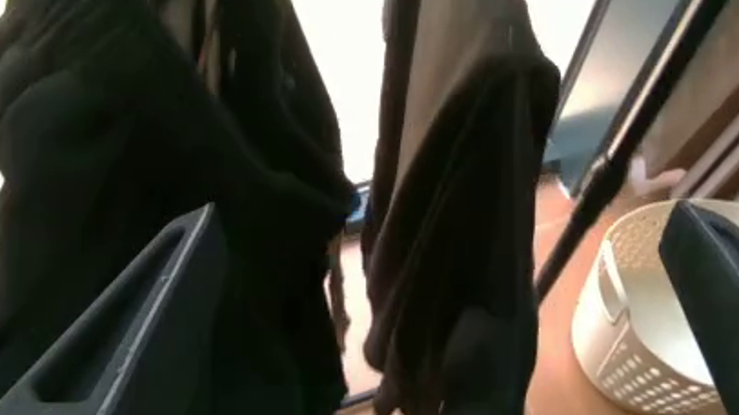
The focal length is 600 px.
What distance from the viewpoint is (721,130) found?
1260mm

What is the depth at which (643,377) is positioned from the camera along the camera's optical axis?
1.003 m

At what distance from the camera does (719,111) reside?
121.7cm

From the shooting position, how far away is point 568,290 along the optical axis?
1355 millimetres

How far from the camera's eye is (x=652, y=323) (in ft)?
4.164

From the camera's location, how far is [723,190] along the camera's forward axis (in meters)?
1.332

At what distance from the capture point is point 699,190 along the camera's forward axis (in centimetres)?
137.4

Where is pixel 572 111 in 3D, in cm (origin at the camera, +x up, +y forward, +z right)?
(23.1, 141.5, 49.2)

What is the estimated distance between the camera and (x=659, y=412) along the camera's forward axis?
3.683 feet

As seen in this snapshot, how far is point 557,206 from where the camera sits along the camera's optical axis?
4.932ft

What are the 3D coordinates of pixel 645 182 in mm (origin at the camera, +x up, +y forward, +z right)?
(65, 1501, 720)
